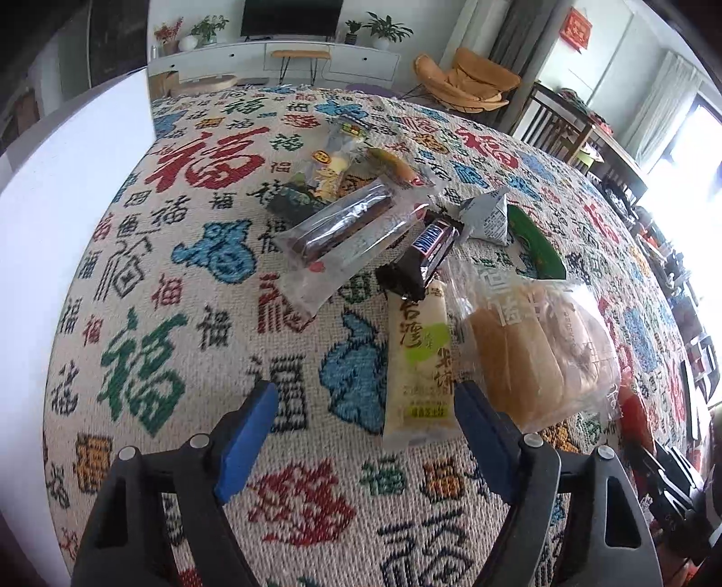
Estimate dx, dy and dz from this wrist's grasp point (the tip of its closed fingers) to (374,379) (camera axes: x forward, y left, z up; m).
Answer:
(0.011, -0.005, -0.001)

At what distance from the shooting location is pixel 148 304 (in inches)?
5.12

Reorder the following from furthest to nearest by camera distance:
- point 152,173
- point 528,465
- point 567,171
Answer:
1. point 567,171
2. point 152,173
3. point 528,465

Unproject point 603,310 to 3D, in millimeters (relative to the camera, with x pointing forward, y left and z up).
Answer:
(229, -270, 0)

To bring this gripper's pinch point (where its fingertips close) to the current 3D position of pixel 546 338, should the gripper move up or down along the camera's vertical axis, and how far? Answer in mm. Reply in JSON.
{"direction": "up", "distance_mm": 21}

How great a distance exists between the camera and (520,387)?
0.376 ft

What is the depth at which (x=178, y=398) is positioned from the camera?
0.366 ft

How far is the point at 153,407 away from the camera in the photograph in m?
0.105

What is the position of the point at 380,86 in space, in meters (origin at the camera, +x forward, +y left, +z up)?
(1.979, -0.143, 2.100)

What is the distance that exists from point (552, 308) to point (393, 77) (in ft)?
9.185

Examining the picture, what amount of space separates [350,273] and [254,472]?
0.115 metres

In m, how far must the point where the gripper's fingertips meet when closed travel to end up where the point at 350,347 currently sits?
0.024

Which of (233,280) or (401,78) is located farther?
(401,78)

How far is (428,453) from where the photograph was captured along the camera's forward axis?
127 mm

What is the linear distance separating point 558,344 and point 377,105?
41.9cm

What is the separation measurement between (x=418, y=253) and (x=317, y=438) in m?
0.109

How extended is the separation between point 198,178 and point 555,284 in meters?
0.281

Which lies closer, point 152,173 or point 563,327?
point 563,327

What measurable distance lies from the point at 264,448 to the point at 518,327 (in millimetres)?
134

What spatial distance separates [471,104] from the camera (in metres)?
1.305

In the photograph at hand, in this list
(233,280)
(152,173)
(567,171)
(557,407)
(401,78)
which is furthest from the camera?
(401,78)

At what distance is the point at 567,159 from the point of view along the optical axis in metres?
1.369

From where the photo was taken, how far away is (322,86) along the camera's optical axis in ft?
5.708

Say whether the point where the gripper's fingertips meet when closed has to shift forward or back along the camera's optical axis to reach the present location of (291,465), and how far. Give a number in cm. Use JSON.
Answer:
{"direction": "back", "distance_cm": 1.9}

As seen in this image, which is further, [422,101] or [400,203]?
[422,101]

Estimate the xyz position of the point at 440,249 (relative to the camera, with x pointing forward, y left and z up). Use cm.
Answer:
(16.5, -4.7, 3.8)

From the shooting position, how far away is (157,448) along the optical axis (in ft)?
0.314
